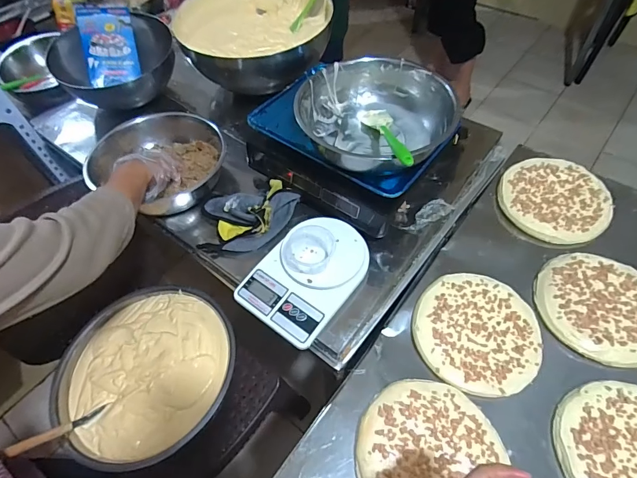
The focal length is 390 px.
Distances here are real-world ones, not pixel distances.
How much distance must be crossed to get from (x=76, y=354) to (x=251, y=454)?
644mm

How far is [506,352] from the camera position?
0.63 meters

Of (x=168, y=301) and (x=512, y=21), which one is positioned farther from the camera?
(x=512, y=21)

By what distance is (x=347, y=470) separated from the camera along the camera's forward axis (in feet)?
1.78

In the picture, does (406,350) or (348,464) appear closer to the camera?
(348,464)

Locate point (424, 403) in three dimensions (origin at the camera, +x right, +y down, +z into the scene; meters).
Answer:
(0.154, 0.238, 0.570)

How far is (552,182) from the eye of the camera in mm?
807

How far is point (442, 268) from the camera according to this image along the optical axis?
72.5cm

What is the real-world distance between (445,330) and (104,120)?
90.8cm

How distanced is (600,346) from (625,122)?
1877mm

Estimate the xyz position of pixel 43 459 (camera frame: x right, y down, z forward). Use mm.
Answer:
(-783, 628, 1082)

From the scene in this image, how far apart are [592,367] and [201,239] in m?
0.71

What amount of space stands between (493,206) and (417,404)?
446 mm

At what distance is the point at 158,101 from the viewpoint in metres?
0.95

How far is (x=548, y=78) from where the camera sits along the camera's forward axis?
2.07 meters

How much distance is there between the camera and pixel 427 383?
58.9cm

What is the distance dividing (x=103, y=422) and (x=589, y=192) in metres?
1.07

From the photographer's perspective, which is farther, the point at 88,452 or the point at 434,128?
the point at 88,452

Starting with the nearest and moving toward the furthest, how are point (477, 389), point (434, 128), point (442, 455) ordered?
point (442, 455) < point (477, 389) < point (434, 128)

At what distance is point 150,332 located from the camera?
85.1 cm

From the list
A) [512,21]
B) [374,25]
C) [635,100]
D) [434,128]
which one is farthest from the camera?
[374,25]

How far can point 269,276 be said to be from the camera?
636 millimetres

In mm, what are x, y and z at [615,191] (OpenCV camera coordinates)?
(628, -101, 843)
